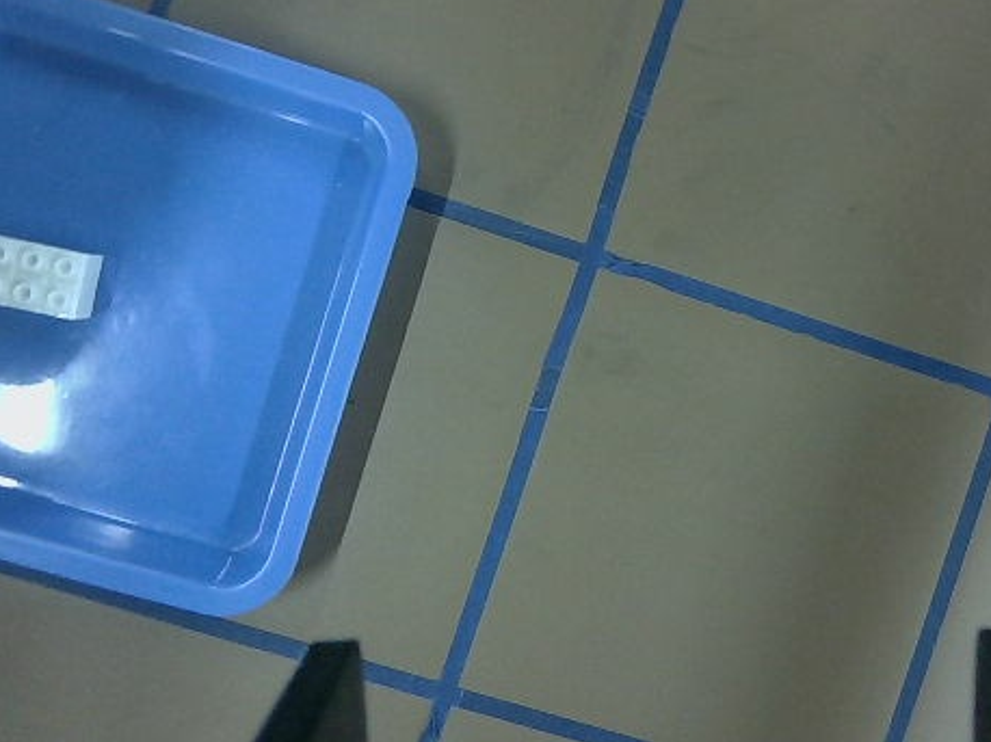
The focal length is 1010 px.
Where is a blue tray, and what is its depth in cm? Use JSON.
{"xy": [135, 451], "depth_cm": 50.8}
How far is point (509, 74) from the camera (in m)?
0.522
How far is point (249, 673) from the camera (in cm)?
51.5
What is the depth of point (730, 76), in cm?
53.0
